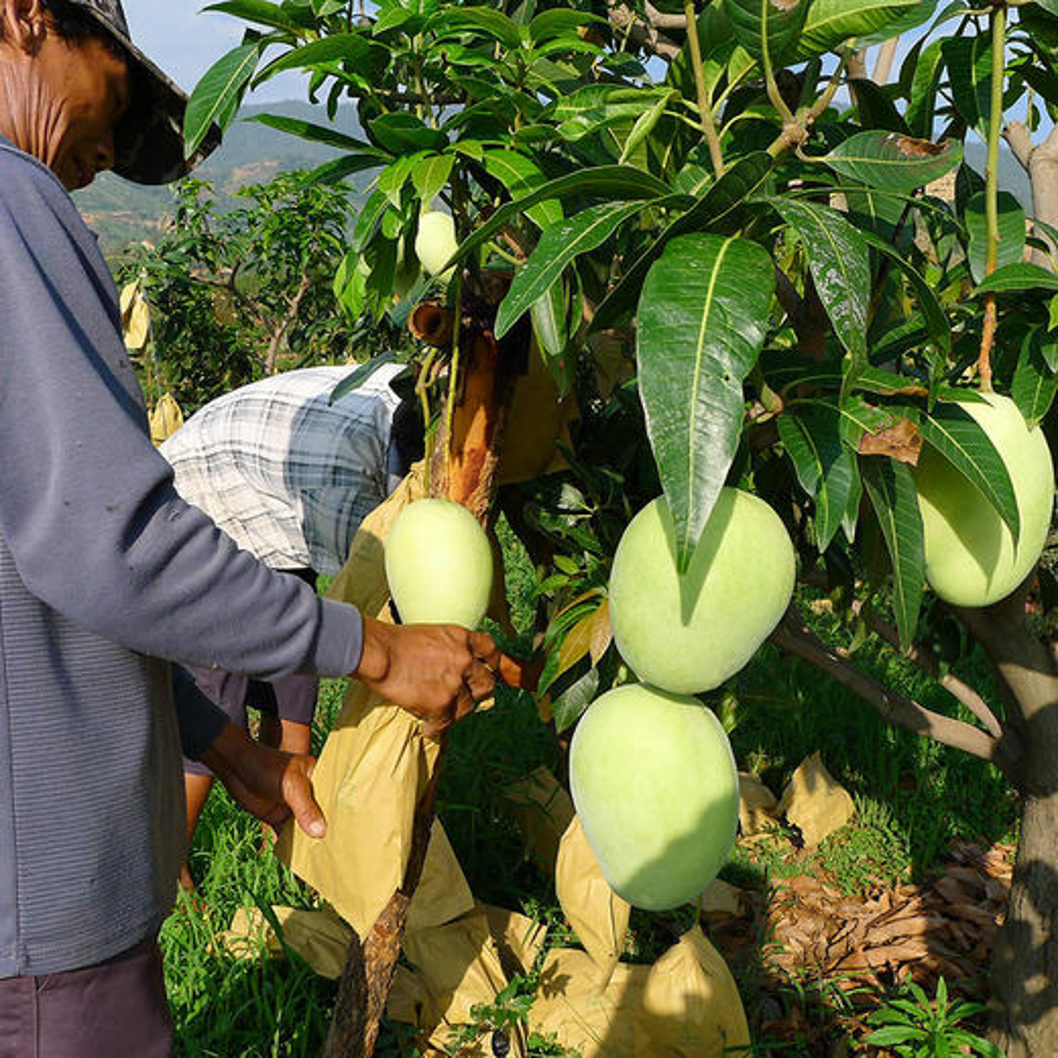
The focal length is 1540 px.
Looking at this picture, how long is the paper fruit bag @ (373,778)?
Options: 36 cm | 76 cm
36 cm
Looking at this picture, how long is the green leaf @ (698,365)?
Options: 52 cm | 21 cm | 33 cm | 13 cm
21 cm
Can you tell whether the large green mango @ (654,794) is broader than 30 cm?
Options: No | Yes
No
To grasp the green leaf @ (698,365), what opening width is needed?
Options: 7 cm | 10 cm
7 cm
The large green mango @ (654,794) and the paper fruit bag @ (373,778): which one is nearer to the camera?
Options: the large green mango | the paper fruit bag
the large green mango
